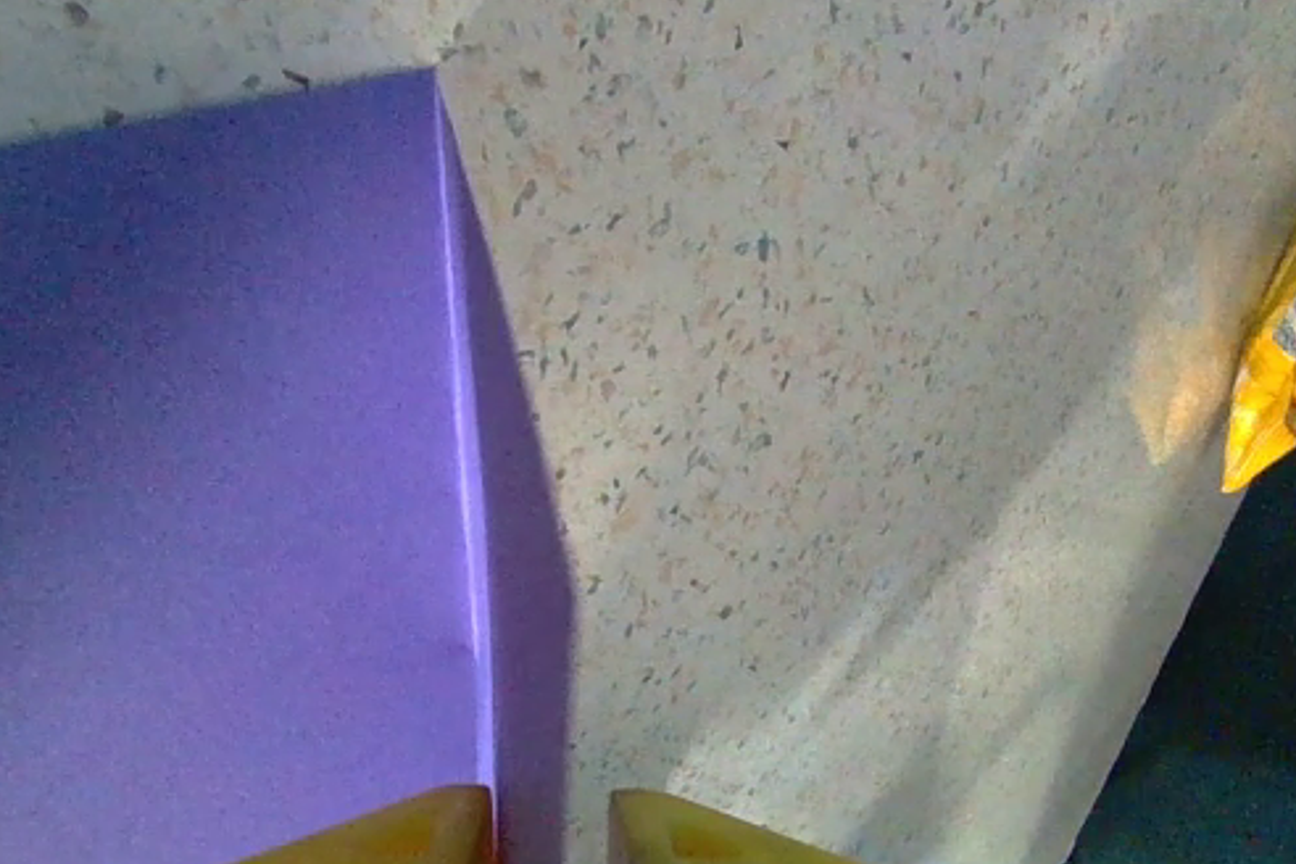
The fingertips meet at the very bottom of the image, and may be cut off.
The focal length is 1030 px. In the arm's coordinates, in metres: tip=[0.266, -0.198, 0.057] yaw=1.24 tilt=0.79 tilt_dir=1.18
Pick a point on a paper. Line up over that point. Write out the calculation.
Paper: pixel (88, 572)
Going straight down, the gripper lands at: (276, 618)
Offset right in the image ≈ -0.018 m
Offset up in the image ≈ 0.017 m
Image right, in the arm's axes = (cos(yaw), sin(yaw)) = (cos(1.24), sin(1.24)) = (0.325, 0.946)
Image up, in the arm's axes = (-sin(yaw), cos(yaw)) = (-0.946, 0.325)
Move = offset right · image right + offset up · image up = -0.018 · (0.325, 0.946) + 0.017 · (-0.946, 0.325) = (-0.022, -0.012) m
New position = tip + move = (0.266, -0.198) + (-0.022, -0.012) = (0.244, -0.210) m
Distance to move = √((-0.022)² + (-0.012)²) = 0.025 m
Lined up to begin with (within 0.02 m)? 0.025 ≥ 0.02, so no
